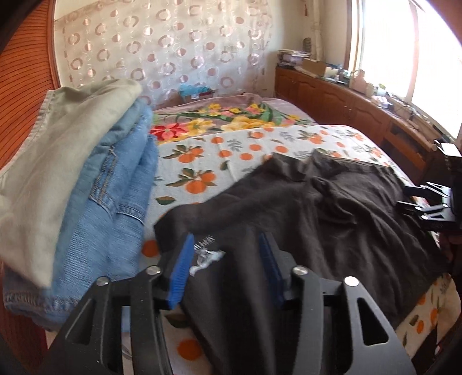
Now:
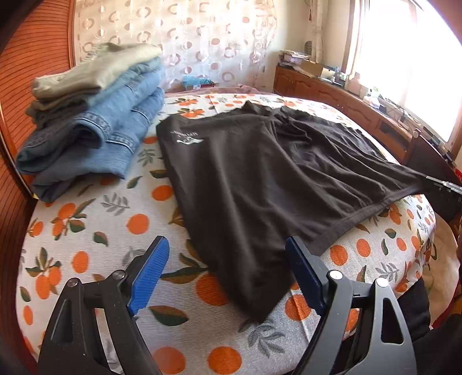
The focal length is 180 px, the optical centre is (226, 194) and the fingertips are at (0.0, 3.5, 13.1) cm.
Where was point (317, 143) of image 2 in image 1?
[362, 228]
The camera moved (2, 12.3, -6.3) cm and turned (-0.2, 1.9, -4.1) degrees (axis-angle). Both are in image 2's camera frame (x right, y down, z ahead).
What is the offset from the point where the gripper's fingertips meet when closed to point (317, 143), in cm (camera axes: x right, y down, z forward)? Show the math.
In image 1: (362, 228)
Lens distortion: too large to triangulate
Depth ≈ 22.6 cm
Right of the camera ≈ 12.9 cm
Down from the camera ≈ -7.3 cm
Offset = (right, down, depth) − fingertips = (12.9, -7.3, 22.6) − (0.0, 3.5, 13.1) = (12.9, -10.8, 9.5) cm
Between the fingers? no
